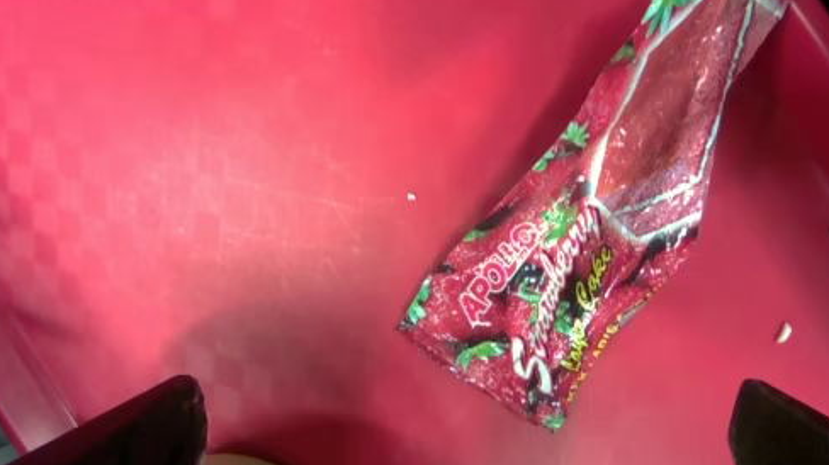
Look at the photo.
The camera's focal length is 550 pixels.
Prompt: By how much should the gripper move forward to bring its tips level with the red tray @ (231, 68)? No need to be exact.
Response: 0.11 m

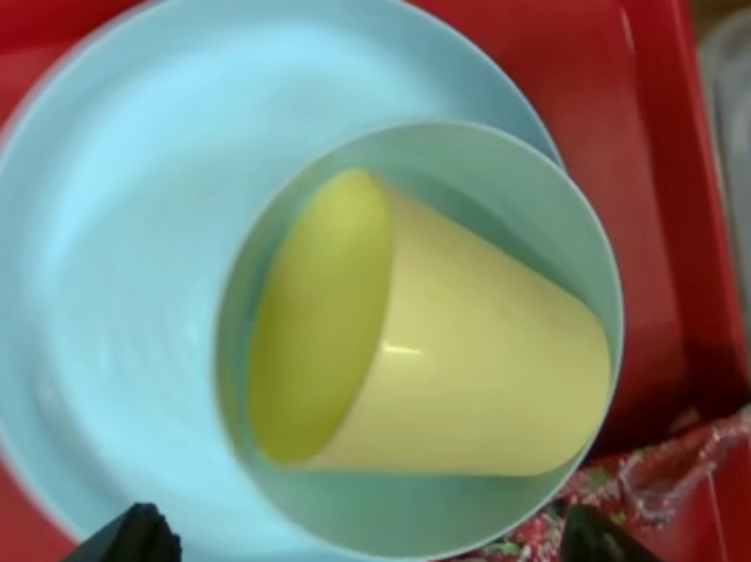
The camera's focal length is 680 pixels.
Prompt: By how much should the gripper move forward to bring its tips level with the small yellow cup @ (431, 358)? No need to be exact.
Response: 0.06 m

